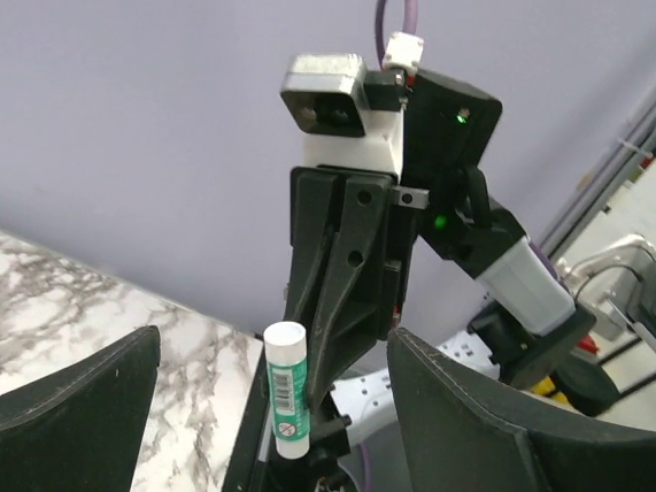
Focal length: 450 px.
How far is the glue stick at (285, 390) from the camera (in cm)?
21.8
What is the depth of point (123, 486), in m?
0.118
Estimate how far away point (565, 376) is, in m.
1.571
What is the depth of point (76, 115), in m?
0.690
